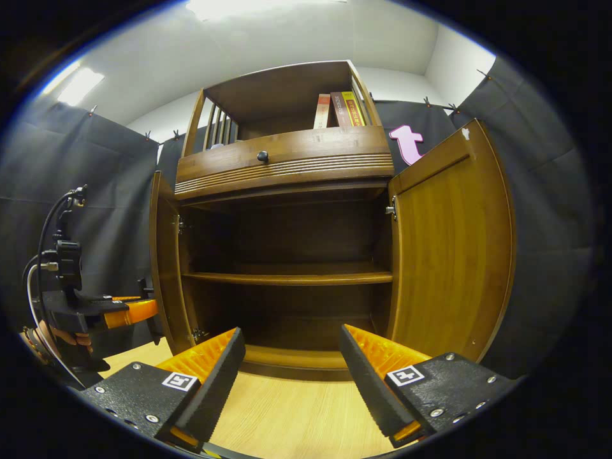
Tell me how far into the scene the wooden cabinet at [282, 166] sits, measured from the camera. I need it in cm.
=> ~46.7 cm
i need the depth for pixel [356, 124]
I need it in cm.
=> ~59.1 cm
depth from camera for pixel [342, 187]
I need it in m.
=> ~0.451 m
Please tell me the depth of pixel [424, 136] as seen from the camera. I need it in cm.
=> ~90.2 cm
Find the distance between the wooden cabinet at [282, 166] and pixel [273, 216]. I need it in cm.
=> ~46.3 cm
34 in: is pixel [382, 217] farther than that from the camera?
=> no
